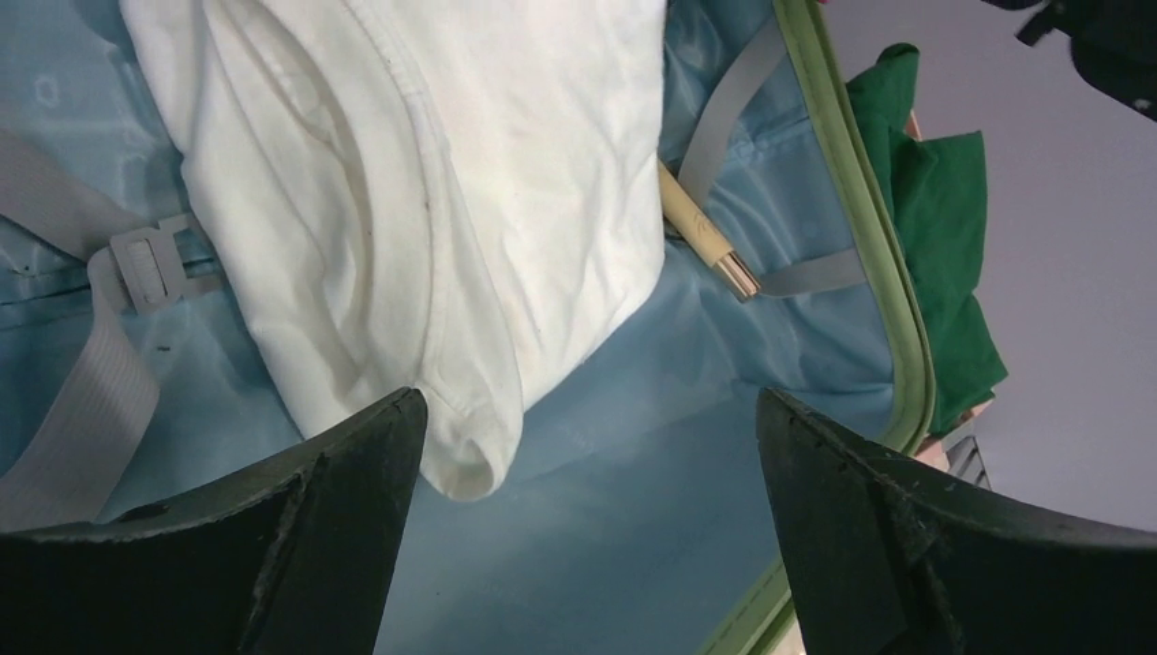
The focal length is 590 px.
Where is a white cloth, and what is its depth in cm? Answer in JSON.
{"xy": [415, 139], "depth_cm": 20.5}
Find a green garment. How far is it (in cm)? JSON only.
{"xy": [929, 171], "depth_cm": 41.5}
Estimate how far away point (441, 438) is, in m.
0.223
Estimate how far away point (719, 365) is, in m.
0.413
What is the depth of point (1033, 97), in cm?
57.8
